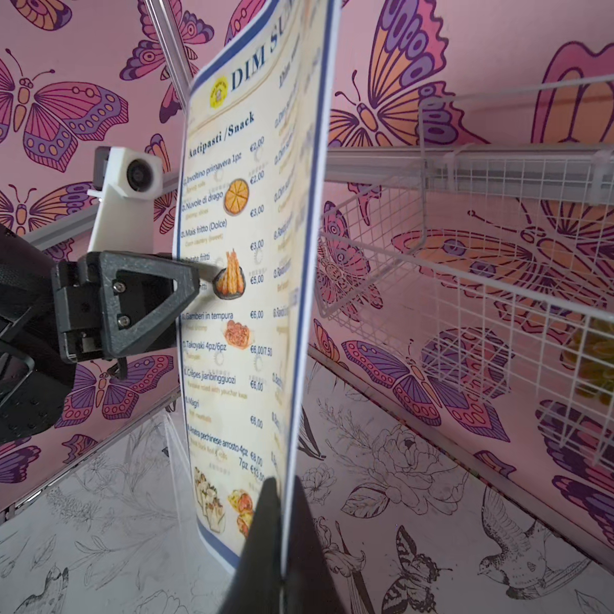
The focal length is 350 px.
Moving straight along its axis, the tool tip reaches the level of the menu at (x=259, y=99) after 0.11 m.
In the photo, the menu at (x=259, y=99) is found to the left of the gripper.
